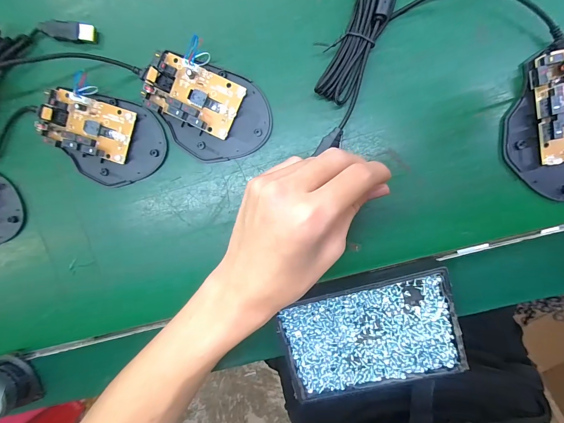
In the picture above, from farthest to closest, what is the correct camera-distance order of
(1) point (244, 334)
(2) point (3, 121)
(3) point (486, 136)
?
(2) point (3, 121) > (3) point (486, 136) > (1) point (244, 334)

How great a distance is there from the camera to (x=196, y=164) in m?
0.240

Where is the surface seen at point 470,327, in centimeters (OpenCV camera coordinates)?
(24.5, 15.1, 37.8)

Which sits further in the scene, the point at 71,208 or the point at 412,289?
the point at 71,208

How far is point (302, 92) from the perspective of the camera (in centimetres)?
22.9

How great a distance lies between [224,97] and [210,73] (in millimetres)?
23

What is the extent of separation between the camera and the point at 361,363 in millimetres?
238

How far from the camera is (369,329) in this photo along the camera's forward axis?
0.233m

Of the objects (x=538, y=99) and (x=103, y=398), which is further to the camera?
(x=103, y=398)

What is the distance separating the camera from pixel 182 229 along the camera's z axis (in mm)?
248

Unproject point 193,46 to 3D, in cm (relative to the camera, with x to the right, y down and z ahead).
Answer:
(-6.6, -12.3, 21.6)

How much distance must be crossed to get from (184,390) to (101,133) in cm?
21.0

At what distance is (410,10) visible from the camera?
0.215 metres

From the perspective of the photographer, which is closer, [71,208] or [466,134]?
[466,134]

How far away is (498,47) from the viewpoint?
21.6 centimetres

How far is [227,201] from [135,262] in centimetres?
10.6

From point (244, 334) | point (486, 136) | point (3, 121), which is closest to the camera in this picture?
point (244, 334)

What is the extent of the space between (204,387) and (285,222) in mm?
1099

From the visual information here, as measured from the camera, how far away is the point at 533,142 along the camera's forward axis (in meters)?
0.215

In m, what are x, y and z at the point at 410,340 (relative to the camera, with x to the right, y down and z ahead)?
(0.100, 0.101, 0.227)

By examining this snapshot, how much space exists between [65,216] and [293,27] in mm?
252

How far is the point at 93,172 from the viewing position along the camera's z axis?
247 mm

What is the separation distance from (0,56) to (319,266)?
298 millimetres
